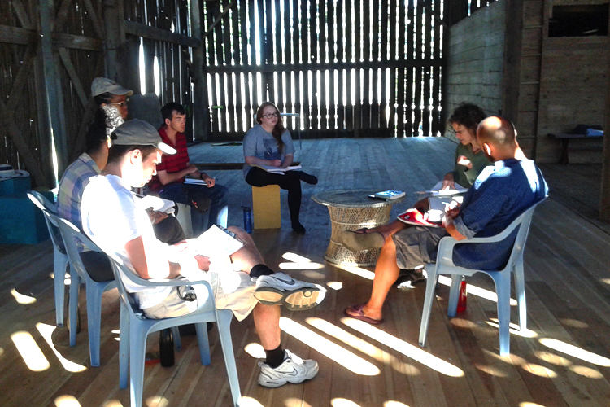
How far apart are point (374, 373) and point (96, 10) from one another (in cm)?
669

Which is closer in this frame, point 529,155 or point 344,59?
point 529,155

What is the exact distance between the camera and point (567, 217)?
18.6 ft

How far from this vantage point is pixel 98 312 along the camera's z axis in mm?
2836

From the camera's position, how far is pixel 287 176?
5.45m

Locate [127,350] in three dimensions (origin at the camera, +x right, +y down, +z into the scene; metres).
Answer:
(-0.77, 0.63, 2.60)

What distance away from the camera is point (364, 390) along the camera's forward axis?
2.62 meters

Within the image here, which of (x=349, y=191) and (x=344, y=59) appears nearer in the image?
(x=349, y=191)

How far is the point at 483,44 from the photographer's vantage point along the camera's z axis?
1052 centimetres

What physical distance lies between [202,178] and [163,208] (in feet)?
5.32

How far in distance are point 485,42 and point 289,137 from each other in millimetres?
6134

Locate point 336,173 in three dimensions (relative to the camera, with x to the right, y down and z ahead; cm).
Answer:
(45, -43, 873)

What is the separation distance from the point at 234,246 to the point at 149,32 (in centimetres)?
785

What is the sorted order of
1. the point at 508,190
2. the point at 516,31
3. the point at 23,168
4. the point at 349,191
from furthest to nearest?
1. the point at 516,31
2. the point at 23,168
3. the point at 349,191
4. the point at 508,190

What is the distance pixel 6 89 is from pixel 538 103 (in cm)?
714

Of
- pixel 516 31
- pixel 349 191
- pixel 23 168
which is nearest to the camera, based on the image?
pixel 349 191

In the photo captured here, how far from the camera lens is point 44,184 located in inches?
263

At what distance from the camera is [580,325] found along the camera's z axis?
3230 mm

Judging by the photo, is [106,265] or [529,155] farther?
[529,155]

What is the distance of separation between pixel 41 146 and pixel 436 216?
4.98 meters

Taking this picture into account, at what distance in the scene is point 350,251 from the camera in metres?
4.38

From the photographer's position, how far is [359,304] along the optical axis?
3572 millimetres

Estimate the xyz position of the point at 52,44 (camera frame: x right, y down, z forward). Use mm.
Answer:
(-2750, -1731, 6559)
